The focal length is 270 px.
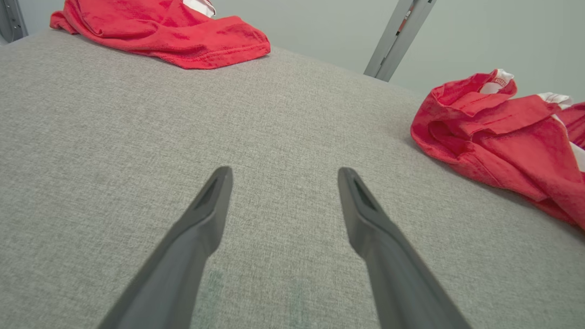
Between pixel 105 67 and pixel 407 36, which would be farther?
pixel 407 36

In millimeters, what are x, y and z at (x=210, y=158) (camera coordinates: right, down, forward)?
(-62, -5, 195)

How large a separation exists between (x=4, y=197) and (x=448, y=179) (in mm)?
340

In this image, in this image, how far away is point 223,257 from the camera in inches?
5.99

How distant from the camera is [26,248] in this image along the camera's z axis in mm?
124

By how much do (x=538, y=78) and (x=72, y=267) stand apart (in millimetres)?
992

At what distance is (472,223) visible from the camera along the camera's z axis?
228mm

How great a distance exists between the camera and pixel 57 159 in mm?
160

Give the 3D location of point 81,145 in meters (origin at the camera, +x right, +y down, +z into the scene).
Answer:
(-0.147, -0.013, 0.172)

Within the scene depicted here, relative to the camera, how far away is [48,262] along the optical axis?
124 mm

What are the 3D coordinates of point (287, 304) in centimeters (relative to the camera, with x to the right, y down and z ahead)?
(-0.2, 7.8, 14.7)

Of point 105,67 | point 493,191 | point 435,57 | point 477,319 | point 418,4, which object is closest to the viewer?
point 477,319

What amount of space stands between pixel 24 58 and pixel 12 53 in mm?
22

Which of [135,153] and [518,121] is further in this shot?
[518,121]

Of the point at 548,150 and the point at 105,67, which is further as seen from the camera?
the point at 548,150

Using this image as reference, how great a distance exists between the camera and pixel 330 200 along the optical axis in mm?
200

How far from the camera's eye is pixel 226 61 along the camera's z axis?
296mm

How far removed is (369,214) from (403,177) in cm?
17.9

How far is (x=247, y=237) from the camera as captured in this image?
0.164 meters

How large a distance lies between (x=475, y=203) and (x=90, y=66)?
0.385 meters

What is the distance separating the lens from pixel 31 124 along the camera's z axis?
17.3 cm

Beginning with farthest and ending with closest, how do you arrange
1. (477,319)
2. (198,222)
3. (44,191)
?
(477,319) > (44,191) > (198,222)

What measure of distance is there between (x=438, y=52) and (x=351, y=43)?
220mm
